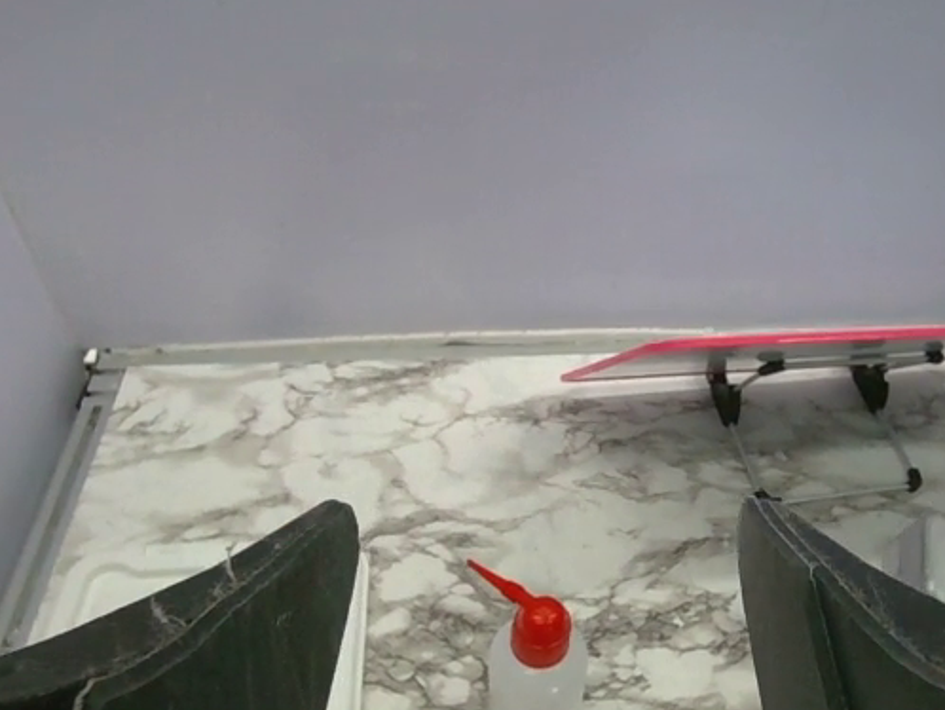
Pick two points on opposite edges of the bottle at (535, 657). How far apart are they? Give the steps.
True size ≈ 5.7 cm
Opposite edges: (488, 664), (586, 651)
Size in pixels = √((586 − 488)² + (664 − 651)²) = 99 px
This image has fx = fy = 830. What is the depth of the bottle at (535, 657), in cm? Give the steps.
Depth = focal length × true size / size in pixels = 830 × 5.7 / 99 = 47.8 cm
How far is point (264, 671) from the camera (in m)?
0.102
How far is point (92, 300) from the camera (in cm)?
74.5
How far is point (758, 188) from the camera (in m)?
0.757
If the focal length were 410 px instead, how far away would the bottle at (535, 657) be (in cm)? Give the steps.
Depth = focal length × true size / size in pixels = 410 × 5.7 / 99 = 23.6 cm
